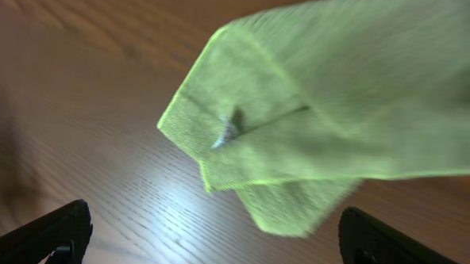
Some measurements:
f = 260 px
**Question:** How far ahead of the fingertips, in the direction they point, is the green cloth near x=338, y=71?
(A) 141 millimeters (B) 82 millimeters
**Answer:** A

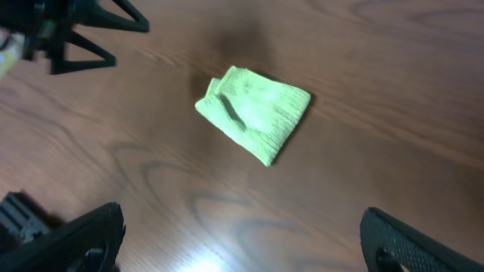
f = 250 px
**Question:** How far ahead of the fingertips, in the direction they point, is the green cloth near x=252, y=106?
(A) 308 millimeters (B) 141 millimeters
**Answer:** A

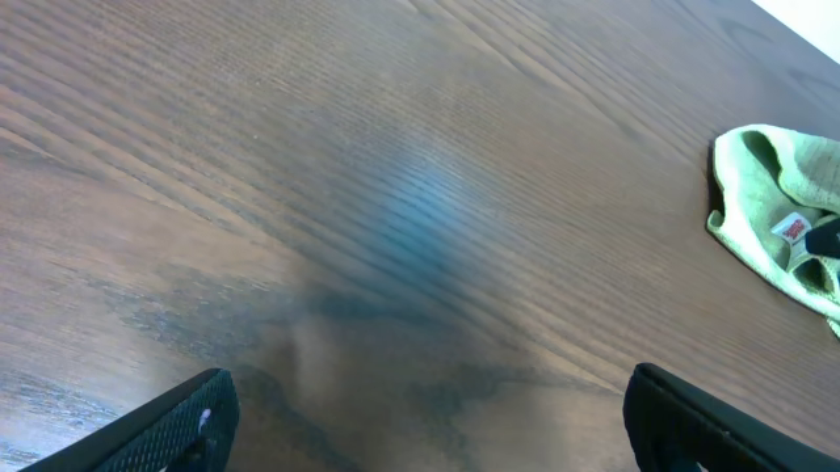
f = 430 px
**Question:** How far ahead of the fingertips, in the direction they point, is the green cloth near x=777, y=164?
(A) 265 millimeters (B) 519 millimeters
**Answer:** A

